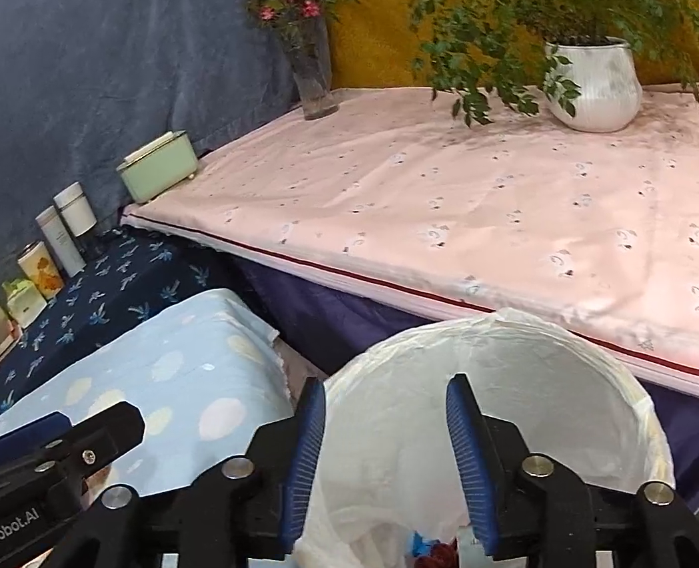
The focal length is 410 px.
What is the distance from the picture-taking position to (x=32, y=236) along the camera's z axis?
830 mm

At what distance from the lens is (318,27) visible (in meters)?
0.970

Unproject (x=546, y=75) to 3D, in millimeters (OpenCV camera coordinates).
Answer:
(277, -303, 491)

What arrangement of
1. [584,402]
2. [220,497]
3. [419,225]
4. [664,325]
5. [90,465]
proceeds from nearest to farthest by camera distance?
1. [220,497]
2. [90,465]
3. [664,325]
4. [584,402]
5. [419,225]

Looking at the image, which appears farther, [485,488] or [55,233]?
[55,233]

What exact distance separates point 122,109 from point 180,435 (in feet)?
3.053

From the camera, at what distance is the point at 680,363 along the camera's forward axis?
0.207 metres

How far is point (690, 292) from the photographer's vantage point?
0.770 feet

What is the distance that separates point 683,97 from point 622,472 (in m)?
0.723

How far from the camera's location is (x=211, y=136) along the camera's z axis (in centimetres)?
110.2

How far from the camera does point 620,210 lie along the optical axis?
0.345m

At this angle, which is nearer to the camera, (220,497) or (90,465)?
(220,497)

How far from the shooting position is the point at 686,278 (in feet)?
0.809

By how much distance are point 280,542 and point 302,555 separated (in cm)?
17.8

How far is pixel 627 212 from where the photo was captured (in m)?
0.338

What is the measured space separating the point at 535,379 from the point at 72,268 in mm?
1068

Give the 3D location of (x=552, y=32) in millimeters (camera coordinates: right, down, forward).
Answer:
(310, -400, 504)
